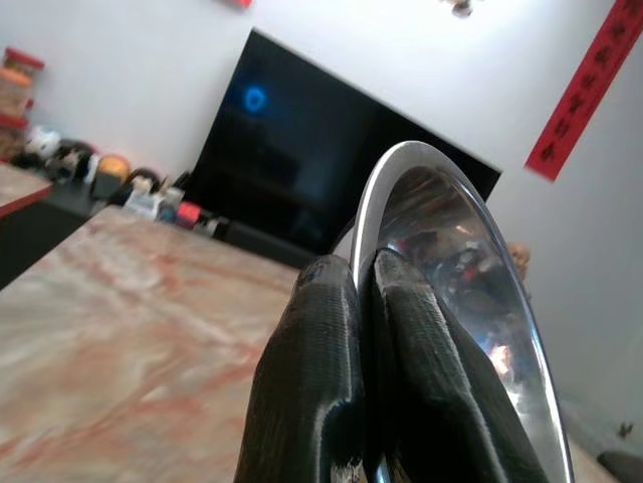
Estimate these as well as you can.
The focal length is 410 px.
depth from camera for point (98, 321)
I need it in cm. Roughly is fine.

41 cm

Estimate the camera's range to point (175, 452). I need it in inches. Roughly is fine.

12 in

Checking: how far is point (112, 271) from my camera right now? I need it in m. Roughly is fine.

0.51 m

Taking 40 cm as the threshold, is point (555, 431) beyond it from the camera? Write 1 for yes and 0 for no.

0

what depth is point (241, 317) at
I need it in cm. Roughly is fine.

55 cm

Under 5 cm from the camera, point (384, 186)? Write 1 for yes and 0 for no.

0

